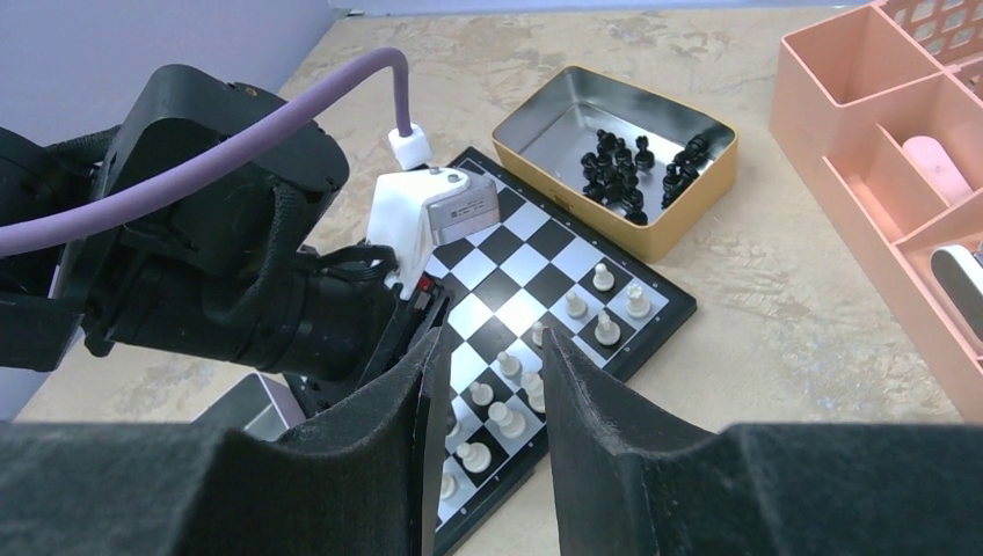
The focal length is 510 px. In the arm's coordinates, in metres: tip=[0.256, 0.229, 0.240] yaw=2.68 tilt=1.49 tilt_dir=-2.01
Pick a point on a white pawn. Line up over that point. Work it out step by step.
White pawn: pixel (510, 419)
Where the gripper would land: (615, 492)
Error right in the image ≈ -0.063 m
Error up in the image ≈ 0.047 m
Image right, in the arm's axes = (cos(yaw), sin(yaw)) = (cos(2.68), sin(2.68)) = (-0.895, 0.445)
Image up, in the arm's axes = (-sin(yaw), cos(yaw)) = (-0.445, -0.895)
Move = error right · image right + error up · image up = -0.063 · (-0.895, 0.445) + 0.047 · (-0.445, -0.895) = (0.035, -0.070) m
Goal = tip + move = (0.256, 0.229) + (0.035, -0.070) = (0.291, 0.159) m
Distance to move = √(0.035² + (-0.070)²) = 0.078 m
Lined up before moving (within 0.02 m)? 0.078 ≥ 0.02, so no
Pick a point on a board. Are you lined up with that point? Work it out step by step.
Board: pixel (510, 269)
Where the gripper would land: (615, 492)
Error right in the image ≈ -0.061 m
Error up in the image ≈ 0.179 m
Image right, in the arm's axes = (cos(yaw), sin(yaw)) = (cos(2.68), sin(2.68)) = (-0.895, 0.445)
Image up, in the arm's axes = (-sin(yaw), cos(yaw)) = (-0.445, -0.895)
Move = error right · image right + error up · image up = -0.061 · (-0.895, 0.445) + 0.179 · (-0.445, -0.895) = (-0.025, -0.187) m
Goal = tip + move = (0.256, 0.229) + (-0.025, -0.187) = (0.231, 0.042) m
Distance to move = √((-0.025)² + (-0.187)²) = 0.189 m
Lined up (within 0.02 m)? 0.189 ≥ 0.02, so no
